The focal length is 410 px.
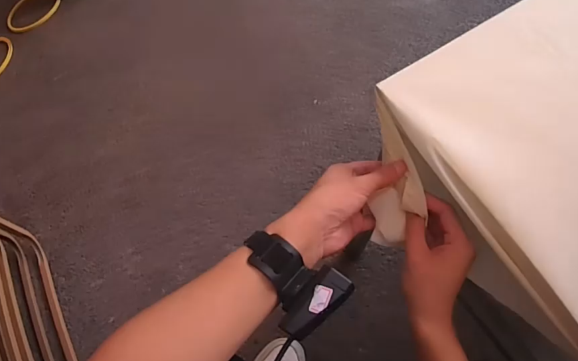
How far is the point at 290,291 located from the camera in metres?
0.348

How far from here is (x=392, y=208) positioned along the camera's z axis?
425 mm

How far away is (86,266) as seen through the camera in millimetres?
875

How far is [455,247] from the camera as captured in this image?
37.7cm

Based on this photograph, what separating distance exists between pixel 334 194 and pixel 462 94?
16.6 cm

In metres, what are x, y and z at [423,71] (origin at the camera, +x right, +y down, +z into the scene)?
(0.141, -0.110, 0.402)

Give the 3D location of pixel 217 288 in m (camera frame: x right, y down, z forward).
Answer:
(-0.056, 0.087, 0.319)

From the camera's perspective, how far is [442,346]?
355mm

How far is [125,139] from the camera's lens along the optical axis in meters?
1.040

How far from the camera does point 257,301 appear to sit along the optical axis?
1.074 ft

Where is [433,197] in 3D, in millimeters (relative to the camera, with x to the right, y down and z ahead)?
(143, 20, 391)

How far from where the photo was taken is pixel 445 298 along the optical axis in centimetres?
36.4

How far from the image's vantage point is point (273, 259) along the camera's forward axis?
0.341 metres

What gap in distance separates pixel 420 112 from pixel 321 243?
0.505 feet
